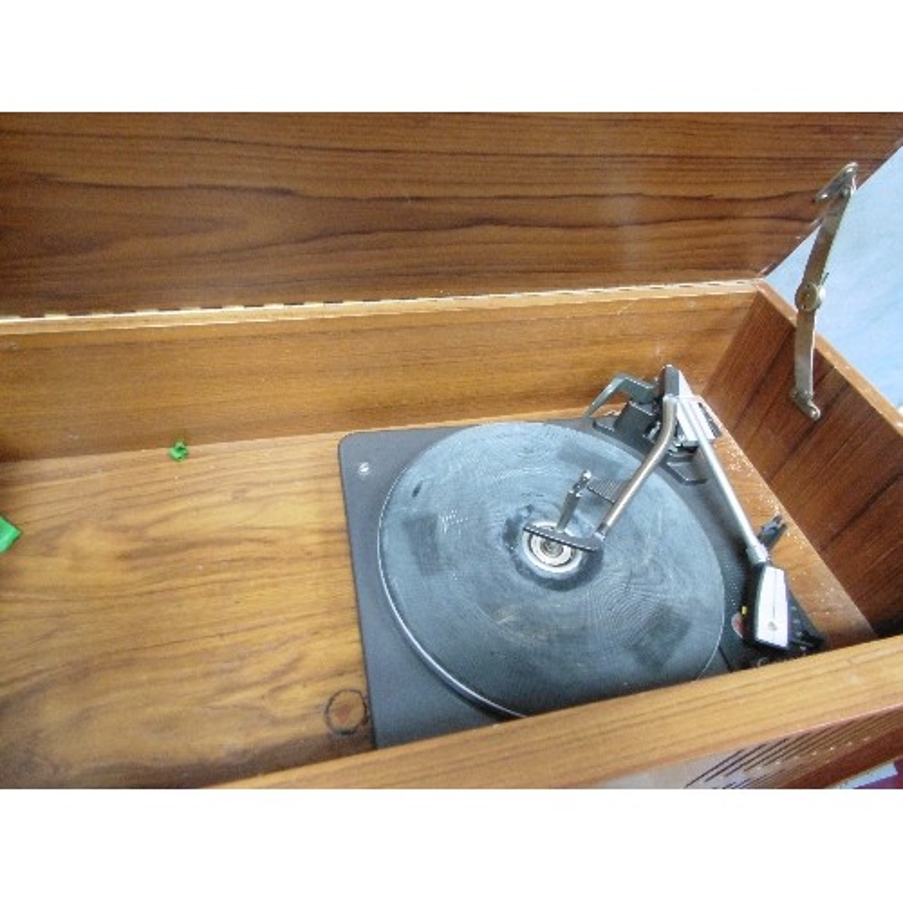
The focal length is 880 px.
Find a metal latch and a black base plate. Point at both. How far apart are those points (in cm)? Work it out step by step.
Metal latch: at (817, 286), depth ≈ 67.0 cm
Black base plate: at (398, 658), depth ≈ 61.3 cm
Offset in the image plane ≈ 41.6 cm
Depth offset = 67.0 − 61.3 = 5.7 cm
Total distance = √(offset in the image plane² + depth offset²) = √(41.6² + 5.7²) = 42.0 cm
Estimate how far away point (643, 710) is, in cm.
48.9
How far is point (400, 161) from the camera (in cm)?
58.4
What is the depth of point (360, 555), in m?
0.664
